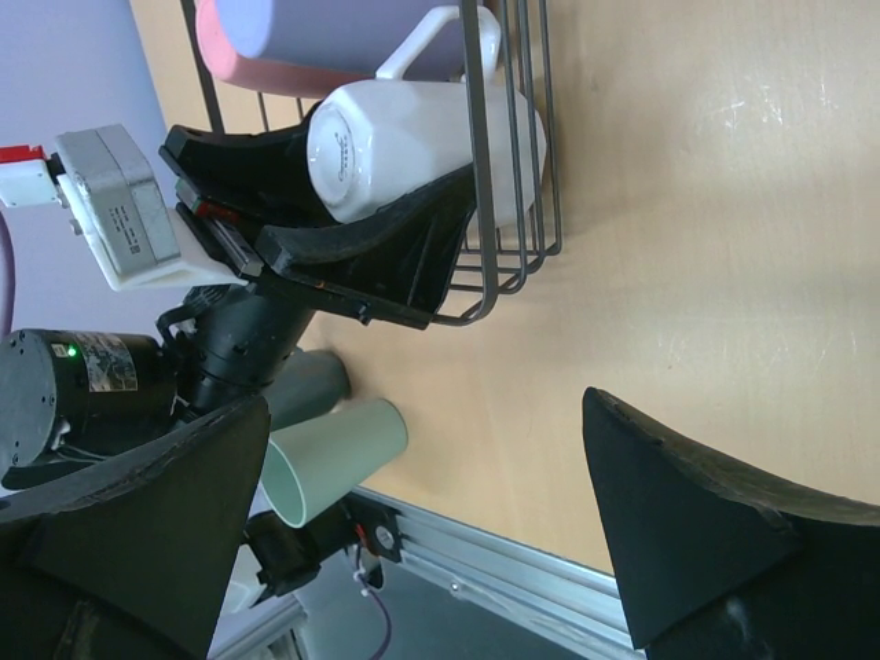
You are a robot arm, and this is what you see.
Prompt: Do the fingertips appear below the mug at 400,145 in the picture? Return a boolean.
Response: True

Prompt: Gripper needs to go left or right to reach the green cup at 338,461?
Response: Left

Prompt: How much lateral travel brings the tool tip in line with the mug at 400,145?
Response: 1.3 centimetres left

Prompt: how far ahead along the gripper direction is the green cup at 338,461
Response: 13.7 centimetres

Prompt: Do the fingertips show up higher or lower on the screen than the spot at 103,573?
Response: Higher

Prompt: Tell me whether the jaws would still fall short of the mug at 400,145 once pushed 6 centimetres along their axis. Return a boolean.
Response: True

